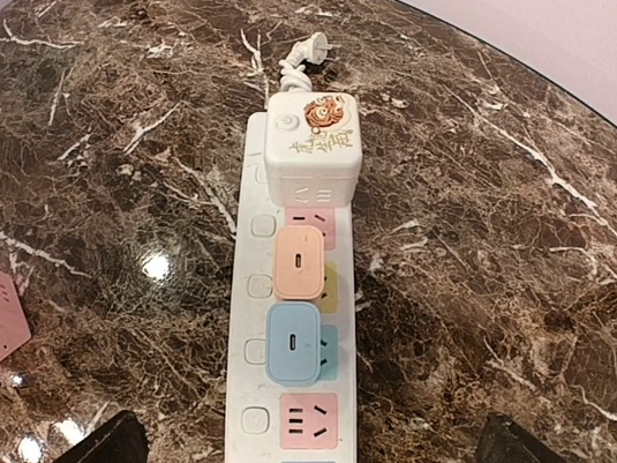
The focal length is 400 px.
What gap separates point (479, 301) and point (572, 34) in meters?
0.34

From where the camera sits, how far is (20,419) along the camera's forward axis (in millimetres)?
224

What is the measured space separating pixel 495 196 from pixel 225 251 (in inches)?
9.07

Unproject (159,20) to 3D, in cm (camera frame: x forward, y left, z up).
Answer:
(40.9, 17.9, 25.5)

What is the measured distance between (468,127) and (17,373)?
449 millimetres

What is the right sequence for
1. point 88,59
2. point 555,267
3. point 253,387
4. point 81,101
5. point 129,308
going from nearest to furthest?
1. point 253,387
2. point 129,308
3. point 555,267
4. point 81,101
5. point 88,59

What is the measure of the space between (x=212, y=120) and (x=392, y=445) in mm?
300

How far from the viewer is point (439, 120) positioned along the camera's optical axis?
0.35 meters

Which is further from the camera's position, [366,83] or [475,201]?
[366,83]

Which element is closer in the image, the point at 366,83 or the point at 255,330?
the point at 255,330

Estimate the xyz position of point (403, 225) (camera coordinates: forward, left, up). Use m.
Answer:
(0.303, -0.074, 0.005)

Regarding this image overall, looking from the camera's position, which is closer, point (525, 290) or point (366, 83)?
point (525, 290)

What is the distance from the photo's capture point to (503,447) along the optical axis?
78 millimetres

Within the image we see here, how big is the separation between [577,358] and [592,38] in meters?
0.35

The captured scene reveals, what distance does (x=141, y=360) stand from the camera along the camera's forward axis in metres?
0.25

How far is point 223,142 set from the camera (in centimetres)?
33.1

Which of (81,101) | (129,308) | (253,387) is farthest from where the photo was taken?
(81,101)

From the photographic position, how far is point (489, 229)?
0.30 meters

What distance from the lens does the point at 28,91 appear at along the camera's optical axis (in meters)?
0.36

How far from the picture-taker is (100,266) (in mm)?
280

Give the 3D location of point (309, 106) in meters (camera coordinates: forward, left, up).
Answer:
(0.234, -0.001, 0.076)

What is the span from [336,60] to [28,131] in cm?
33.3

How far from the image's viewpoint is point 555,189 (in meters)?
0.33
